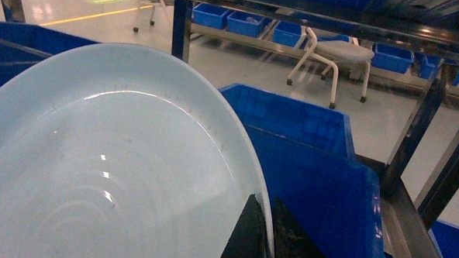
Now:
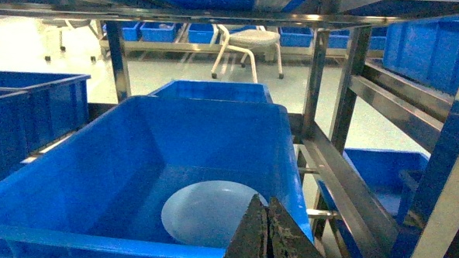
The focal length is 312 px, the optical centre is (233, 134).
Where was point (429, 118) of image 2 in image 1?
out of view
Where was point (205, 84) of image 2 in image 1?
[272, 96]
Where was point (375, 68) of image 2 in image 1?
out of view
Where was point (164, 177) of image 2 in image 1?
hidden
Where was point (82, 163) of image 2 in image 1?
hidden
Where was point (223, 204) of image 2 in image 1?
out of view
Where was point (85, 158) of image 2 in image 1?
hidden
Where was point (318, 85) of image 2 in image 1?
[419, 134]
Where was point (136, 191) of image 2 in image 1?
hidden
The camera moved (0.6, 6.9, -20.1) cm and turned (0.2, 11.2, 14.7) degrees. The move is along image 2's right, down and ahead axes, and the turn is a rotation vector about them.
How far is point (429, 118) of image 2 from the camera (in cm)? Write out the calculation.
Match in image 1: out of view, so can't triangulate
Depth by eye: about 61.1 cm
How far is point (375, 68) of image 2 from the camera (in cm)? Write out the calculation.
Match in image 1: out of view, so can't triangulate
Depth by eye: about 91.8 cm
